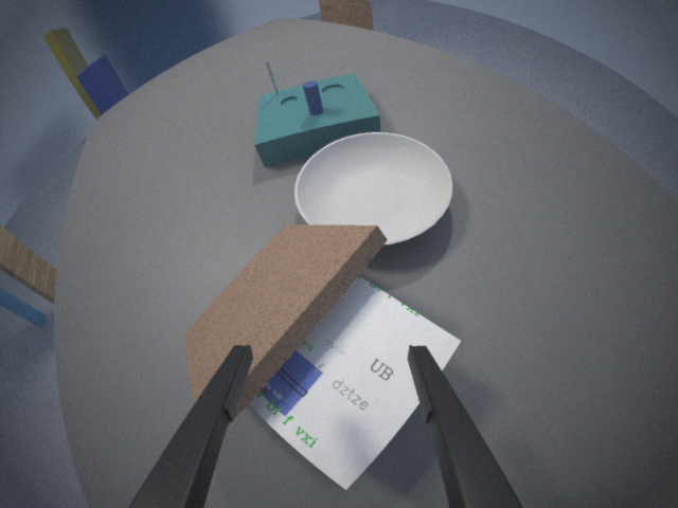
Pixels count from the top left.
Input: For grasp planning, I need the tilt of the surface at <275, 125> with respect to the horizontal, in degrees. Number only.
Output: 0
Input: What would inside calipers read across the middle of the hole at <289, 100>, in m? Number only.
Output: 0.028
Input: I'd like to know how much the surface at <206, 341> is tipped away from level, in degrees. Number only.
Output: 36
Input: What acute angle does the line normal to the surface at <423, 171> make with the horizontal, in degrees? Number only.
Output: 54
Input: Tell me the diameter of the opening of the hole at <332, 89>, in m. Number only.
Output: 0.035
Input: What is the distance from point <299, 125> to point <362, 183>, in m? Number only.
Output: 0.122
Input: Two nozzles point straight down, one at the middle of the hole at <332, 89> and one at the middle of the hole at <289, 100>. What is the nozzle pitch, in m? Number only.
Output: 0.071
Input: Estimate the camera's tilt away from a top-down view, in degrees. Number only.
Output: 32
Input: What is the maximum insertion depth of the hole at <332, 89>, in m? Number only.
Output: 0.005
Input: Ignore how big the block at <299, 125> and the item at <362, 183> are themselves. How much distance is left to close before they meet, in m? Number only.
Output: 0.019
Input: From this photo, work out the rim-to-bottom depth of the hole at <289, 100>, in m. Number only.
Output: 0.005
